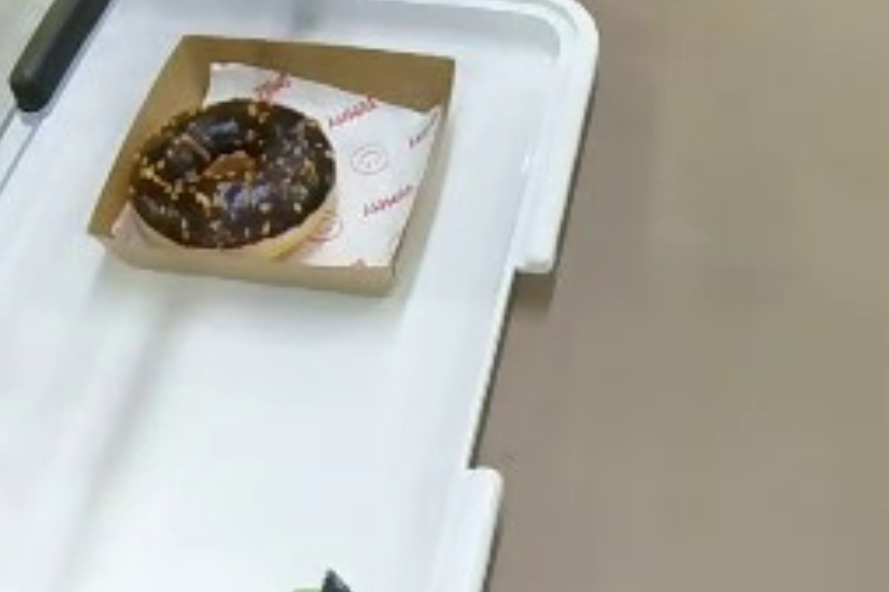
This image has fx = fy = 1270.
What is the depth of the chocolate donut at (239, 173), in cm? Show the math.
True size ≈ 9.1 cm
Edges: (135, 165), (334, 183)
Size in the image = √((334 - 135)² + (183 - 165)²) = 200 px
Depth = focal length × true size / size in the image = 1270 × 9.1 / 200 = 57.8 cm
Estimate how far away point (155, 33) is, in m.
0.64
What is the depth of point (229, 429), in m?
0.50
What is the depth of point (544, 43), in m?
0.63
